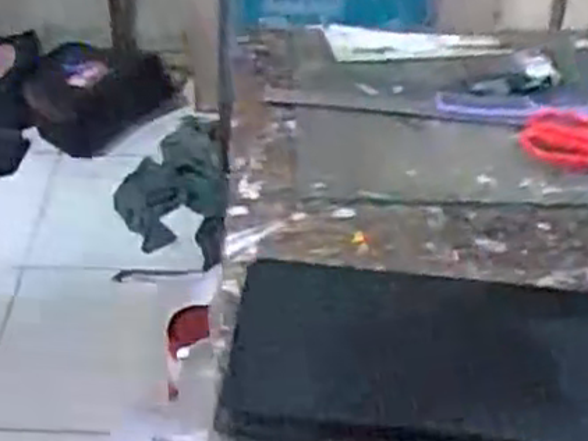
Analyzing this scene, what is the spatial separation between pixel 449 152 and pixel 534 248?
129mm

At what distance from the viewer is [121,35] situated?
2.446m

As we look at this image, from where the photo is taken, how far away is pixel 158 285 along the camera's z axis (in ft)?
6.083

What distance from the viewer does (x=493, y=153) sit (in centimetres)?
90.0

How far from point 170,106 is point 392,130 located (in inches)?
61.64

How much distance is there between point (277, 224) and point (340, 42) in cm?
37.1

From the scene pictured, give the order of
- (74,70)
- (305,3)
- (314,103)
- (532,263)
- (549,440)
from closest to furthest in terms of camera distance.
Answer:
(549,440) → (532,263) → (314,103) → (305,3) → (74,70)

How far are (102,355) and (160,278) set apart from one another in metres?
0.187

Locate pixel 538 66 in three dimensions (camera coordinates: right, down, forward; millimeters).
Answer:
(267, -169, 1051)

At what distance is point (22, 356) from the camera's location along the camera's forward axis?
6.268 feet

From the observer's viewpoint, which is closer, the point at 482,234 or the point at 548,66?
the point at 482,234

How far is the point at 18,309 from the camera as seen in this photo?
1.925 meters

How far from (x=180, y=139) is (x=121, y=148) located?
0.592ft

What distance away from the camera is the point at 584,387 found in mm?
638

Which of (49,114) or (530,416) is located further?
(49,114)

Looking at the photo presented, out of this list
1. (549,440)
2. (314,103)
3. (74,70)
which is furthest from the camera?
(74,70)

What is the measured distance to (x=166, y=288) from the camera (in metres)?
1.851

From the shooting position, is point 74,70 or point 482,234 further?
point 74,70

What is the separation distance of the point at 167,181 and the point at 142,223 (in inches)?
4.44

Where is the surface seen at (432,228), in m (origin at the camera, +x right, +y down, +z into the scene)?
(0.122, 0.007, 0.844)

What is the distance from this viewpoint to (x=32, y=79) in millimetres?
2634

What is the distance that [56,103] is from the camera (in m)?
2.639

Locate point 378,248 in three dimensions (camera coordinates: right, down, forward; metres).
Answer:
(0.072, 0.024, 0.820)
